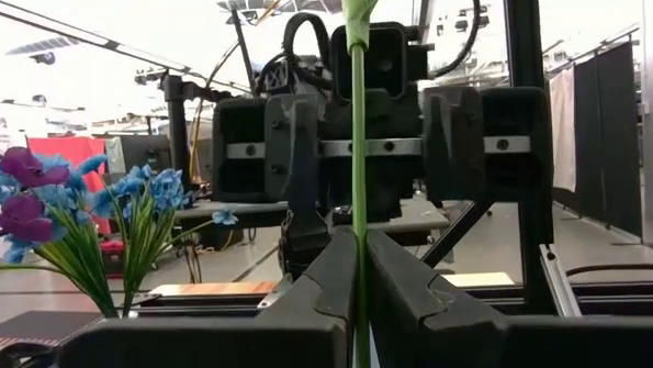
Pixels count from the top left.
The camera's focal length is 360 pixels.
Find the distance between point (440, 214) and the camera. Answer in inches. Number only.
39.7
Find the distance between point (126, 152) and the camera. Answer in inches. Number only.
145.4
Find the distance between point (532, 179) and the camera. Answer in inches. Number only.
7.5
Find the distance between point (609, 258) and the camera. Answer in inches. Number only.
111.7
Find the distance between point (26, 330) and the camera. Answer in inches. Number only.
104.8
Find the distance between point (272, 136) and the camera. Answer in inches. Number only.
7.5
